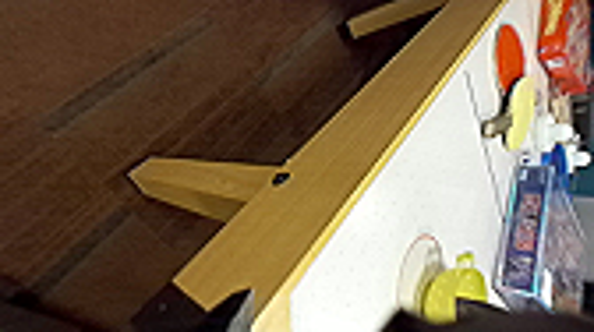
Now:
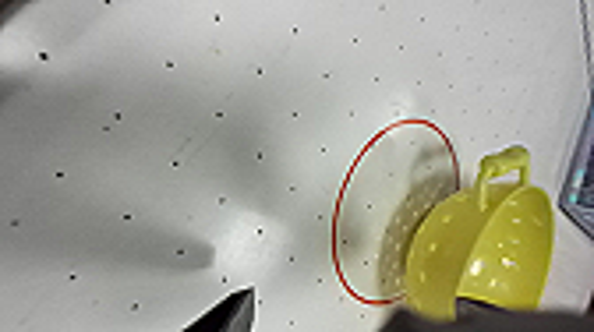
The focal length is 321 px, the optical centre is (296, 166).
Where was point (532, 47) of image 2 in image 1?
[471, 200]
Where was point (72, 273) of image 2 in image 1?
[338, 286]
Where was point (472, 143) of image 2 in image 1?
[449, 244]
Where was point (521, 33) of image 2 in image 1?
[466, 194]
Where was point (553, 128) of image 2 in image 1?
[484, 240]
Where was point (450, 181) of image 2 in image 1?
[439, 265]
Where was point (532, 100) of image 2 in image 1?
[473, 225]
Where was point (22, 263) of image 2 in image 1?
[330, 280]
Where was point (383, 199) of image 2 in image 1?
[414, 271]
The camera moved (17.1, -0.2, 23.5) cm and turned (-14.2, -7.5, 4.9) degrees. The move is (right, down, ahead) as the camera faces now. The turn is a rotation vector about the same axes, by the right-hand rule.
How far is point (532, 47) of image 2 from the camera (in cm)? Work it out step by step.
In image 1: (471, 200)
Lens distortion: small
With the camera's turn undone = (471, 200) rotated by (14.2, 7.5, -4.9) degrees = (531, 101)
Shift in y = 101 − 47 = 54 px
Pixels from centre = 101 − 166 = -65 px
Depth = (focal length × move down − pixels from centre × move ahead) ÷ shift = (321 × (-0.2) − (-65) × 23.5) ÷ 54 = (-64.2 − (-1527.5)) ÷ 54 = 1463.3 ÷ 54 = 27.1 cm
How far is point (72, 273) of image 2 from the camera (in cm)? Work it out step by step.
In image 1: (338, 286)
Lens distortion: small
With the camera's turn undone = (338, 286) rotated by (14.2, 7.5, -4.9) degrees = (385, 198)
Shift in x = 385 − 72 = 313 px
Pixels from centre = 385 − 296 = 89 px
Depth = (focal length × move right − pixels from centre × move ahead) ÷ shift = (321 × 17.1 − 89 × 23.5) ÷ 313 = (5489.1 − 2091.5) ÷ 313 = 3397.6 ÷ 313 = 10.9 cm
